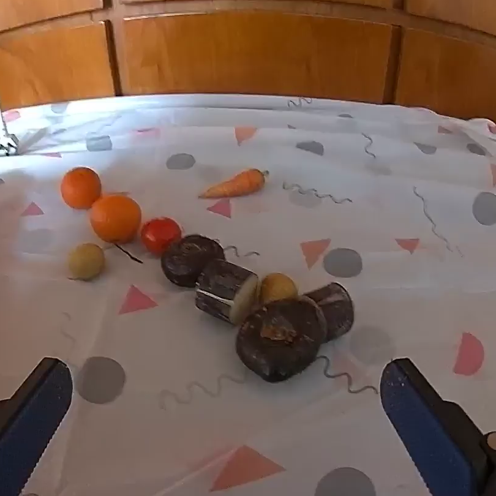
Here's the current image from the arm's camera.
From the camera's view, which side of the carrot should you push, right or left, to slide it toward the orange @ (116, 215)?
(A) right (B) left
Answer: A
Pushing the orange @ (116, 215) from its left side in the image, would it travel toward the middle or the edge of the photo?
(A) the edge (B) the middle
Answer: B
